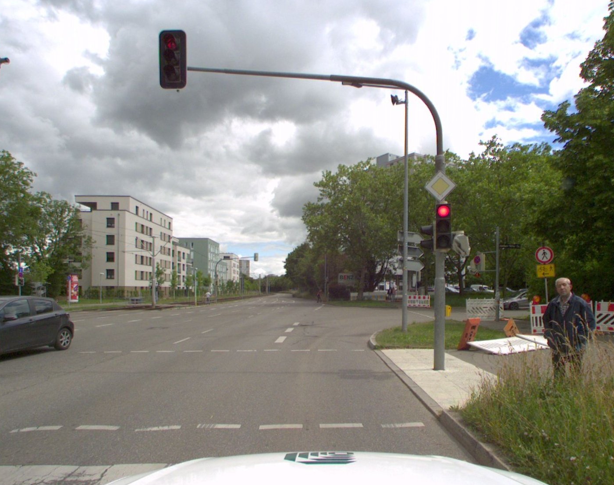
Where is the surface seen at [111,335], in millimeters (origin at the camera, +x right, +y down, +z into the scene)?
(-7117, 3364, 15313)

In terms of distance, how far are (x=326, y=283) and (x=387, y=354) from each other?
4144cm

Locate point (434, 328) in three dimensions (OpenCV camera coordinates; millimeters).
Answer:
(4482, 3020, 14729)

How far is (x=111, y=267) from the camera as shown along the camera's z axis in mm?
71950

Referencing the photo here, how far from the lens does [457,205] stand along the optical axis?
115 ft

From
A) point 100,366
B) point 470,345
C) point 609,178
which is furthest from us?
point 609,178

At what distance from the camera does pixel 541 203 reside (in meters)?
16.3

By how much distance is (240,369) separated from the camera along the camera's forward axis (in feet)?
27.0

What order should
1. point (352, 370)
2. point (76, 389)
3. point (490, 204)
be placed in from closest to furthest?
point (76, 389) < point (352, 370) < point (490, 204)

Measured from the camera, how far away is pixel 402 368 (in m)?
7.80

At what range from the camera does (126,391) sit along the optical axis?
6.56 metres

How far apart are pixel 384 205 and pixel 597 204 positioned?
1356 inches

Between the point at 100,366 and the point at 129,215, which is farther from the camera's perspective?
the point at 129,215

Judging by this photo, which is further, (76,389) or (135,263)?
(135,263)

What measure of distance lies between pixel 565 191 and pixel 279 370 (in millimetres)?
13811

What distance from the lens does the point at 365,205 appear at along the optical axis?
156 ft

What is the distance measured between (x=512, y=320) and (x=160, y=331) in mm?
12510

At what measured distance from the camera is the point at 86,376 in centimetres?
772

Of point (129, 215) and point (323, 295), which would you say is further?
point (129, 215)

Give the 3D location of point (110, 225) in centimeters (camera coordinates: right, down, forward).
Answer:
(-3318, -250, 7297)

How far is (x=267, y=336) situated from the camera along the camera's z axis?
1391 cm

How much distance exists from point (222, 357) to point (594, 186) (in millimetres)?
13261

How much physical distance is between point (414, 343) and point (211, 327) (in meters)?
9.57
